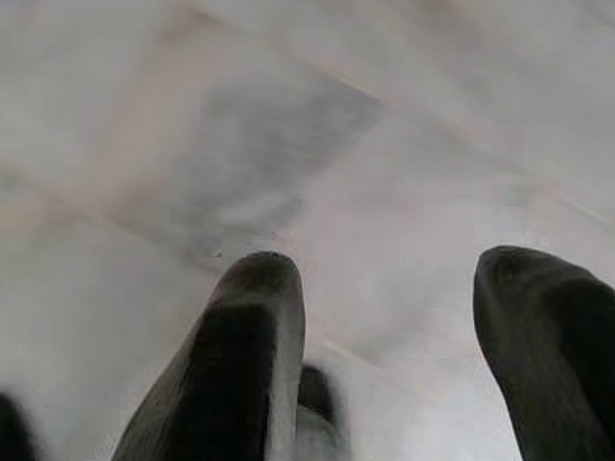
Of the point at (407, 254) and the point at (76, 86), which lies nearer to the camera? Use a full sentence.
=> Between the point at (407, 254) and the point at (76, 86), the one more in the foreground is the point at (407, 254).
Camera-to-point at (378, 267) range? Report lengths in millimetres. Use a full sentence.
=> The point at (378, 267) lies at roughly 656 millimeters from the camera.
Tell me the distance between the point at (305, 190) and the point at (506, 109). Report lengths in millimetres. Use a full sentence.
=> From the point at (305, 190) to the point at (506, 109) it is 238 millimeters.
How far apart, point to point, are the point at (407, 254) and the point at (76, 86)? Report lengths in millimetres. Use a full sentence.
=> The direct distance between the point at (407, 254) and the point at (76, 86) works out to 438 millimeters.
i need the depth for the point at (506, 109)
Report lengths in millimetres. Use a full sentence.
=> As far as I can tell, the point at (506, 109) is 696 millimeters from the camera.
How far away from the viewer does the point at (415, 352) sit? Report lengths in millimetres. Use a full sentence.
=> The point at (415, 352) appears at a camera distance of 634 millimeters.
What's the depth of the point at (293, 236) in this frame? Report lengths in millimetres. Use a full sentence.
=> The image puts the point at (293, 236) at a depth of 672 millimeters.
